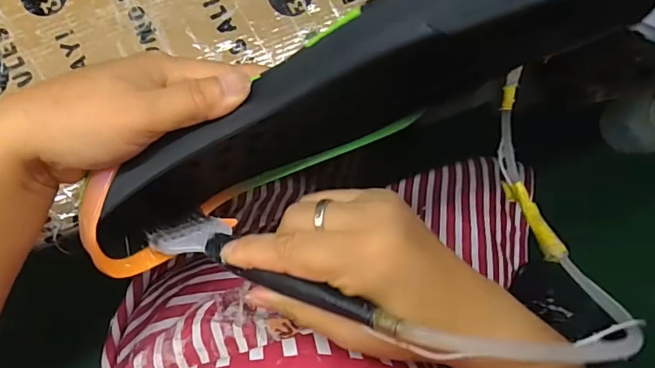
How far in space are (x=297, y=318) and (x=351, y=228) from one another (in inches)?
2.07

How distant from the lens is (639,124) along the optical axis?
0.540 metres

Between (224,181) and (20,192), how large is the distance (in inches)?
4.62

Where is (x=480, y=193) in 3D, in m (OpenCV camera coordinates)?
(0.185, 0.011, 0.606)

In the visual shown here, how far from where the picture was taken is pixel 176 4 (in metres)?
0.335

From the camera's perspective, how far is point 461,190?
1.997ft

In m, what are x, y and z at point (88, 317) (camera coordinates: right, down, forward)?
(-0.228, 0.128, 0.421)

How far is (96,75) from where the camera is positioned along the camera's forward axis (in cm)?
19.7

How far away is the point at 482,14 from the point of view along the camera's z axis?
0.189 m

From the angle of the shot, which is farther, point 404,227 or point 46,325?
point 46,325

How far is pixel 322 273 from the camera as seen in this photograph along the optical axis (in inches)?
8.01

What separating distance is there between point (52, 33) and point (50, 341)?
0.270 metres

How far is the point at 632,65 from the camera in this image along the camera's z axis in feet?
1.622

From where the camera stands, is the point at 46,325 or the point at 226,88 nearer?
the point at 226,88

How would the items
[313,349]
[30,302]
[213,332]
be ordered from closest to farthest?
[313,349] < [213,332] < [30,302]

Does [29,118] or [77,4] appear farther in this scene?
[77,4]

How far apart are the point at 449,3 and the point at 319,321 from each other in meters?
0.149

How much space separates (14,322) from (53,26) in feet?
0.837

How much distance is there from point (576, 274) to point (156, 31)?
0.349 m

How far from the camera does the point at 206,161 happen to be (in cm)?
25.9

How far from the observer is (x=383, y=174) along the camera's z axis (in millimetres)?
615

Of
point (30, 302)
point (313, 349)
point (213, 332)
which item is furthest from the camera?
point (30, 302)

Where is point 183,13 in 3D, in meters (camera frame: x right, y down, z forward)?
(-0.110, -0.129, 0.336)
